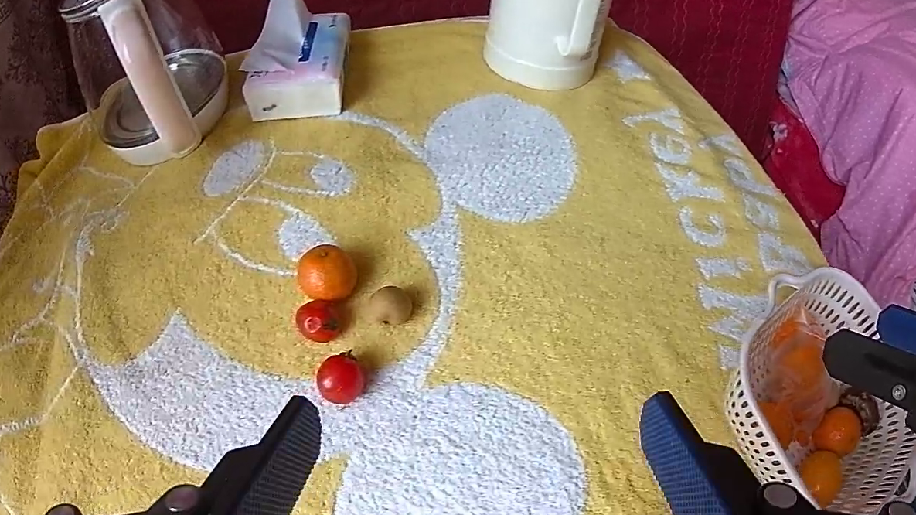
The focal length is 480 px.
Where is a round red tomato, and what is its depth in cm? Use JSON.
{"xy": [340, 376], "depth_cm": 27.0}
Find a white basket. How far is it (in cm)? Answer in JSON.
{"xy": [839, 300], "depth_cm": 29.2}
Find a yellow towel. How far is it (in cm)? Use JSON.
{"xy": [585, 247], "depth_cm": 36.2}
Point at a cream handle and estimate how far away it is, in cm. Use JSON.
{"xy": [572, 45], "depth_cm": 39.6}
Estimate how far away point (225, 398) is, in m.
0.273
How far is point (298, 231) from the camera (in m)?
0.346
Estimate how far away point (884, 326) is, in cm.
16.1
